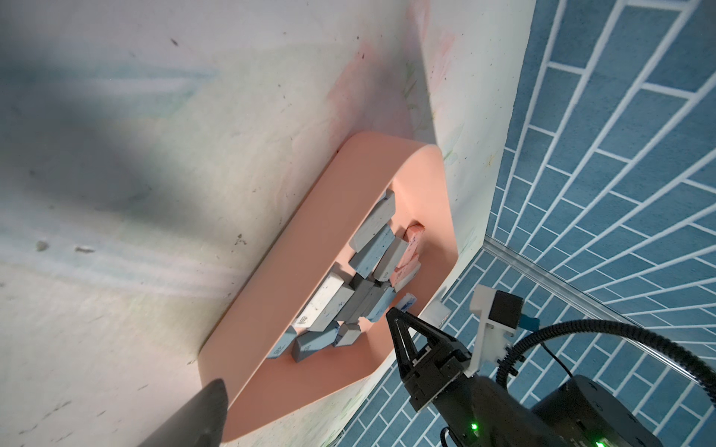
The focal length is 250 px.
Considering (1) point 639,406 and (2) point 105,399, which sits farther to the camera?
(1) point 639,406

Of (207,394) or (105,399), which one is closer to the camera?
(207,394)

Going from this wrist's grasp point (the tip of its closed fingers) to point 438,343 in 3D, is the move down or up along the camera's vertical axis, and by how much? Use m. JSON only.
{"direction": "down", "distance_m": 0.050}

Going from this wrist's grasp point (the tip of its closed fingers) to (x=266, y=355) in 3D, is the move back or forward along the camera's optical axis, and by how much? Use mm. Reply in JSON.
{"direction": "forward", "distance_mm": 18}

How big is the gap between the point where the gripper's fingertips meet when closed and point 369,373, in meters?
0.259

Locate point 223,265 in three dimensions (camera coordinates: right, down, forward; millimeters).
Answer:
(-63, 12, 125)

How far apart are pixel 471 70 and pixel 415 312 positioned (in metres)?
0.259

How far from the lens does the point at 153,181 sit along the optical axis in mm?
86

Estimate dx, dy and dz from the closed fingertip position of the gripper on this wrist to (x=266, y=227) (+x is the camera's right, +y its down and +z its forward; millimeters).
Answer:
(-44, -56, 36)

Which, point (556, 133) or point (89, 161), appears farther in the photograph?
point (556, 133)

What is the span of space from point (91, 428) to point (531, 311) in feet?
2.889

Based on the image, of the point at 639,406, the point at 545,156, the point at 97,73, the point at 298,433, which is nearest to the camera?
the point at 97,73

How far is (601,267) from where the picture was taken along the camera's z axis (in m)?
0.507

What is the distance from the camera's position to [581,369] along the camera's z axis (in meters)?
0.637

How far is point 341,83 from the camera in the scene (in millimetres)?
117

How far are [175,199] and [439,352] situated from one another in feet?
0.825

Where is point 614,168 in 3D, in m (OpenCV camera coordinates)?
(0.337, -0.085, 0.318)

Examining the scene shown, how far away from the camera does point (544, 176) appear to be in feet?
1.344

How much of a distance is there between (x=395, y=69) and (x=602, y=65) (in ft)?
0.835

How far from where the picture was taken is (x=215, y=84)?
8.4 centimetres

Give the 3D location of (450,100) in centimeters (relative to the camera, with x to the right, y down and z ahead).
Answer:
(7.8, -10.1, 19.4)

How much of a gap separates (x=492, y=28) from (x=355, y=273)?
20.2 cm

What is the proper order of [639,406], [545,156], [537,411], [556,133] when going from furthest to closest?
[639,406] → [545,156] → [556,133] → [537,411]

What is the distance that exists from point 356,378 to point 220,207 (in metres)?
0.256

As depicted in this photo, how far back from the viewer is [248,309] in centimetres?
13.0

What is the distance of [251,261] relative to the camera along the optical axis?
13.7 centimetres

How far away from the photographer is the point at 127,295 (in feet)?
0.329
